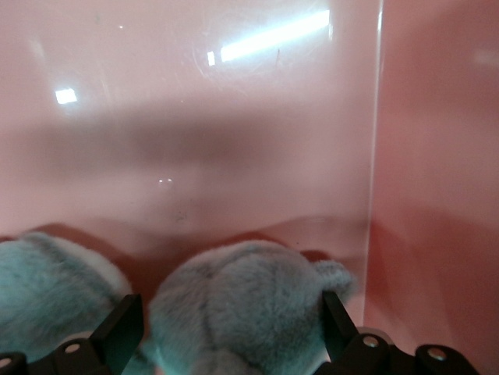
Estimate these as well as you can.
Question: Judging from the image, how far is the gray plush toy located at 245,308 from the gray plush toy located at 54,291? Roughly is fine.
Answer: 0.09 metres

